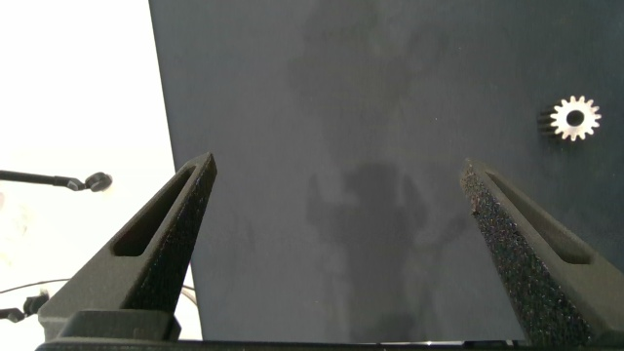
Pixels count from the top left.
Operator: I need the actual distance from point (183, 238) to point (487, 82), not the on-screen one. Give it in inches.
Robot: Close to 13.6 inches.
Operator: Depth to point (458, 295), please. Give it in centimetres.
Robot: I'd say 35.2 centimetres.
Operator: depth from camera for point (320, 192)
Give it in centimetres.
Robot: 37.0 centimetres.
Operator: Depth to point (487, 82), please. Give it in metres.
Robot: It's roughly 0.330 metres from the lens.
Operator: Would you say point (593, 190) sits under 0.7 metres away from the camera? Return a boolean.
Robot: true
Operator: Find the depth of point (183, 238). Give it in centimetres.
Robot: It's roughly 9.3 centimetres from the lens.
